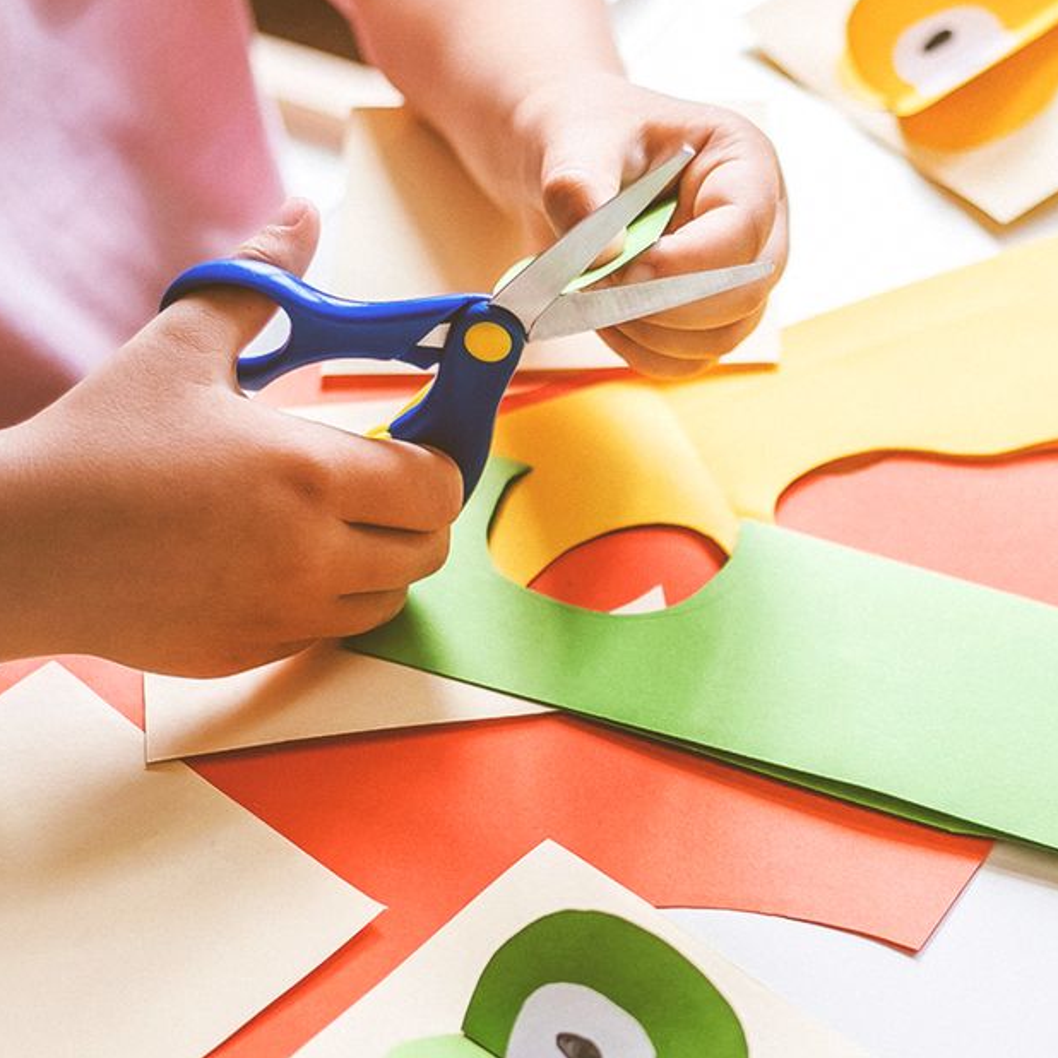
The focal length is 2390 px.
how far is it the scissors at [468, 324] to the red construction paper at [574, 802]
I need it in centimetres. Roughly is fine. 11 centimetres
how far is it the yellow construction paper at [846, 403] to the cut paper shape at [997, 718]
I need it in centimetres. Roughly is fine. 10 centimetres
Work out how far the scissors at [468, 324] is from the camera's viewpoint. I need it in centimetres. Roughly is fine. 53 centimetres
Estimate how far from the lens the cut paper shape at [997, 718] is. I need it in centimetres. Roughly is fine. 52 centimetres
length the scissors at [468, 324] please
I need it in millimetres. 120 millimetres
